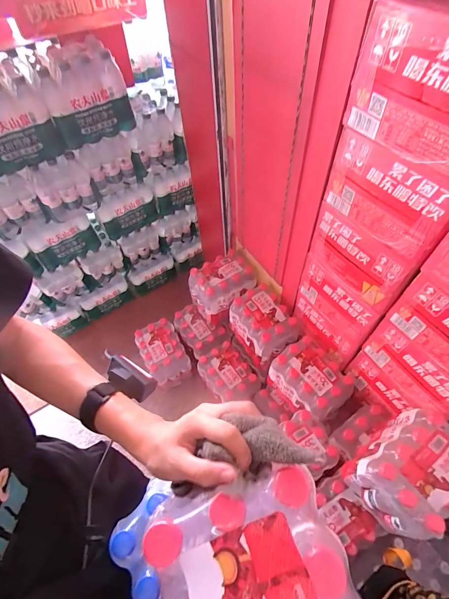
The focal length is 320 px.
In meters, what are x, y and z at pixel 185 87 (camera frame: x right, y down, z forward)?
(-0.149, -0.818, 1.229)

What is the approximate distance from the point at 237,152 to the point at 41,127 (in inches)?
23.12

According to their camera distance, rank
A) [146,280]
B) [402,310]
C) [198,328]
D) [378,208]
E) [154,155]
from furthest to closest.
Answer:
[146,280], [198,328], [154,155], [402,310], [378,208]

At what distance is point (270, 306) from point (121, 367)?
2.693 ft

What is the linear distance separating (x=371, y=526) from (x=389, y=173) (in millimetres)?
852

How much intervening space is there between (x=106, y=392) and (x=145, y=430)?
0.077 m

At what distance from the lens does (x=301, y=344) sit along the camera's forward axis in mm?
1096

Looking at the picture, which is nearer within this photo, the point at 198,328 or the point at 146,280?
the point at 198,328

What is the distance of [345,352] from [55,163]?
1124 millimetres

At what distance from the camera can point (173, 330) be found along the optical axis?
1.478 m

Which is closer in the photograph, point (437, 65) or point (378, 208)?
point (437, 65)

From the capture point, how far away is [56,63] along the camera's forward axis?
2.931 feet

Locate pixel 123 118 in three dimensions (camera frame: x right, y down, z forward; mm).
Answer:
(-328, -586, 1031)

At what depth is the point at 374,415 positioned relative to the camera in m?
1.000

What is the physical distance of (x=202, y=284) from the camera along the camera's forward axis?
49.95 inches

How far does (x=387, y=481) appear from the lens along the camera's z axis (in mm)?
694

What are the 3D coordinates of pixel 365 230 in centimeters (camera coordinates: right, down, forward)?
(31.1, -15.2, 70.5)

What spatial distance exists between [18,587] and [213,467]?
0.250m

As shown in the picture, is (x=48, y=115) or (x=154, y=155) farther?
(x=154, y=155)

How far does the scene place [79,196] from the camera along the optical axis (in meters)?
1.156

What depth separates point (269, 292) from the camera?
1.234m

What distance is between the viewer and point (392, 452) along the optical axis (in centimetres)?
74.4

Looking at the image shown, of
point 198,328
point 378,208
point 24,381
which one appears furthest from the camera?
point 198,328
